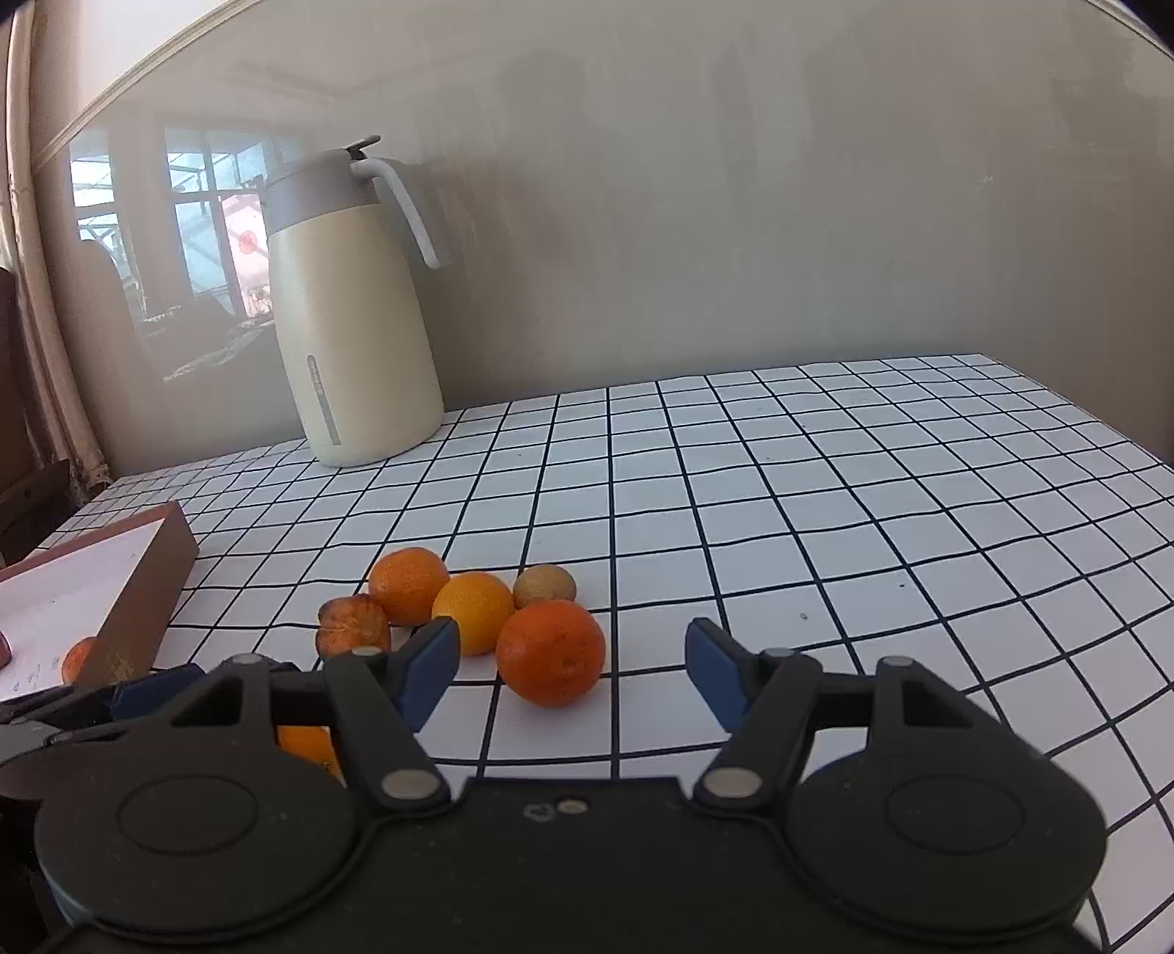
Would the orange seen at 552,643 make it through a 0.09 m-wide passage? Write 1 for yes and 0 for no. 1
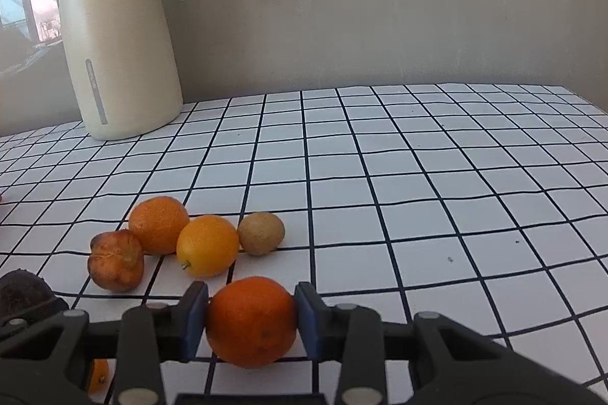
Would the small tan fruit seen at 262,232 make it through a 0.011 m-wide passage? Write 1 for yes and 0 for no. 0
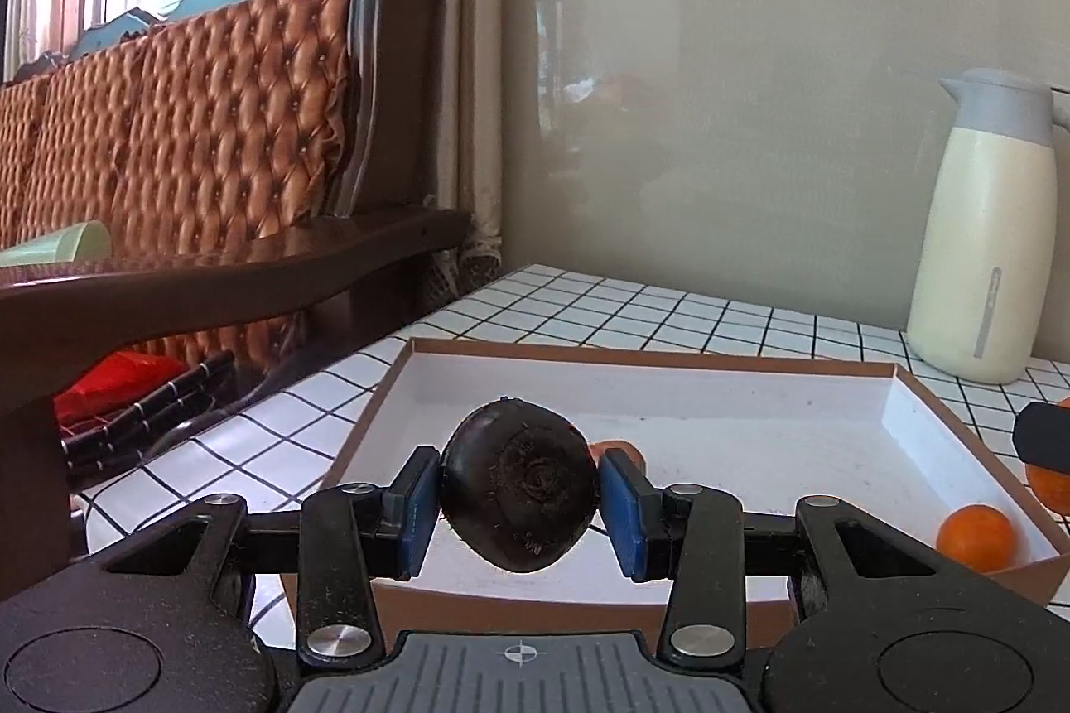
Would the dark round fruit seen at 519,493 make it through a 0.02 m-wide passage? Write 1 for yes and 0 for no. 0
